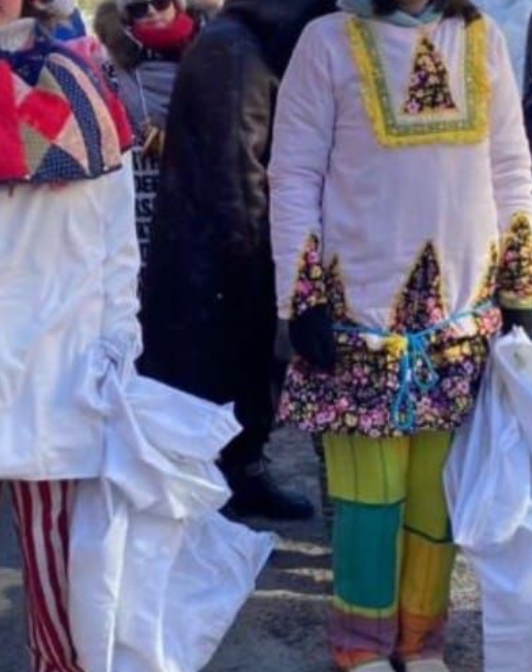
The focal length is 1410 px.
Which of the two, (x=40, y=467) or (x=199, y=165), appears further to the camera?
(x=199, y=165)

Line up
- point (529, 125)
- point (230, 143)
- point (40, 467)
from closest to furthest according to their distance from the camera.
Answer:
point (40, 467), point (230, 143), point (529, 125)

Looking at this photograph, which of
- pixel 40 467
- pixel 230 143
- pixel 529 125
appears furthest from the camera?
pixel 529 125

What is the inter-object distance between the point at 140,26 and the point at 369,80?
1.69 m

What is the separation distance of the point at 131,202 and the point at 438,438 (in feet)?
2.99

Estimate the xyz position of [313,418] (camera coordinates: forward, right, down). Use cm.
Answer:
(329, 11, 19)

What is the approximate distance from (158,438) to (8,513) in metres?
1.82

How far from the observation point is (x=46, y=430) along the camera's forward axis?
120 inches

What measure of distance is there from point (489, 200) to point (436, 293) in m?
0.25

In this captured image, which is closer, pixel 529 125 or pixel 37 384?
pixel 37 384

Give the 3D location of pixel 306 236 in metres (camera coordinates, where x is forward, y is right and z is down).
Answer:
(3.22, 0.09, -0.23)

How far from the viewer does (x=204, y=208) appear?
13.4 feet

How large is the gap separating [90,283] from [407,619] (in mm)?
1149

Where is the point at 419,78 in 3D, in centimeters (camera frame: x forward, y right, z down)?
(317, 35, -58)

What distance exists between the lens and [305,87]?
3214 mm

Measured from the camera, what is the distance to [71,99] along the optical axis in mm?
3002

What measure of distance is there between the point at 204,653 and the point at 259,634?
54cm

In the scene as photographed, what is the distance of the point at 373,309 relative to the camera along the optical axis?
3236mm

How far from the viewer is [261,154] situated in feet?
13.2

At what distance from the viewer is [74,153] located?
9.71ft

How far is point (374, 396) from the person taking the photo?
10.7ft

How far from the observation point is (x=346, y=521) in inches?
133
